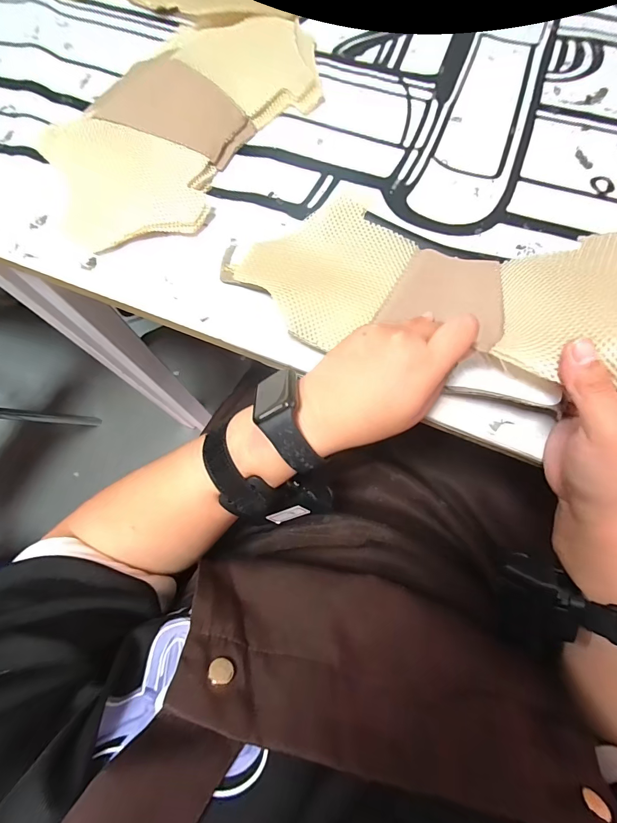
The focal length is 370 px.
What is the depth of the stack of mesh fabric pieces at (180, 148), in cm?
36.0
